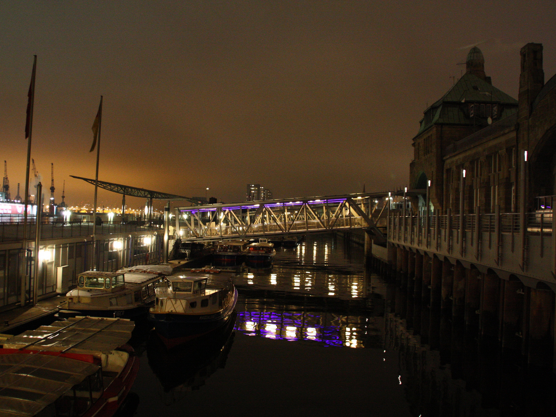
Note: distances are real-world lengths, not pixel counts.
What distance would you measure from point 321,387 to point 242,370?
4.36 meters

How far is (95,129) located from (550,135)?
36474 mm

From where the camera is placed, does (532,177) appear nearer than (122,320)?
No

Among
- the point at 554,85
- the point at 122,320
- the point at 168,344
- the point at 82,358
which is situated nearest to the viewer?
the point at 82,358

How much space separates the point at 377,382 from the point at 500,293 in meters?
9.58

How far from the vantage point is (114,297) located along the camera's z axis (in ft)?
83.0

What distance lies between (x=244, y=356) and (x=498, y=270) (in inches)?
572

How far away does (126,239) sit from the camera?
4256cm

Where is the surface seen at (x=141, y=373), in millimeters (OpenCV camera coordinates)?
(-6784, 8244, 19810)

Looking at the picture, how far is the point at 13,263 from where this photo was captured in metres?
25.2

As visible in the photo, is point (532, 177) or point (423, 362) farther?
point (532, 177)

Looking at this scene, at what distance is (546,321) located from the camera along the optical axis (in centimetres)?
1855

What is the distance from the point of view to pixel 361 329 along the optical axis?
93.6 ft

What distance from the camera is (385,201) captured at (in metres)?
64.6

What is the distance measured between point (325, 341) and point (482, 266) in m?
10.5

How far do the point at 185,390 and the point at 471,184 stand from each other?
42.1 meters

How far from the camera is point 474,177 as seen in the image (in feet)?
156

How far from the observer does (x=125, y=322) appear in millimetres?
18899

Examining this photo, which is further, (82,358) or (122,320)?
(122,320)

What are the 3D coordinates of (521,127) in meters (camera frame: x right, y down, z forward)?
(20.85, -6.88, 34.41)

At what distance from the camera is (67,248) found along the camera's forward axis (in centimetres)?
3101

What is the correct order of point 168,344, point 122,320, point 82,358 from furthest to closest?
point 168,344 → point 122,320 → point 82,358

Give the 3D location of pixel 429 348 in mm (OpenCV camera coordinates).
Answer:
(9250, 8508, 24438)
